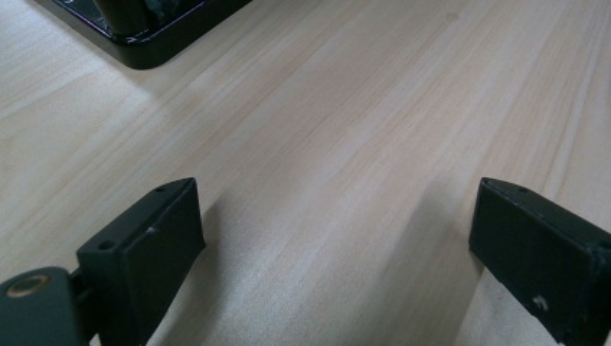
Q1. For my depth test, please say which of the point at (360, 29) and the point at (337, 221) is the farther object.
A1. The point at (360, 29)

Q2. Judging from the image, how far is the point at (180, 186) from the point at (360, 29)?
A2. About 4.5 inches

Q3. Tell me whether the point at (180, 186) is closer to the camera than the point at (143, 67). Answer yes or no.
A3. Yes

Q4. The point at (574, 189) is it farther from camera than the point at (492, 15)? Answer yes or no.
A4. No

Q5. Please compute the straight-line distance between the point at (574, 189) and the point at (143, 67).
A5. About 6.8 inches

Q6. Work out how far the point at (175, 61) is from the camera's viewpoint.
A6. About 5.4 inches

Q7. How far apart are the point at (337, 221) and the point at (175, 61) in real space, point to point?
A7. About 3.9 inches

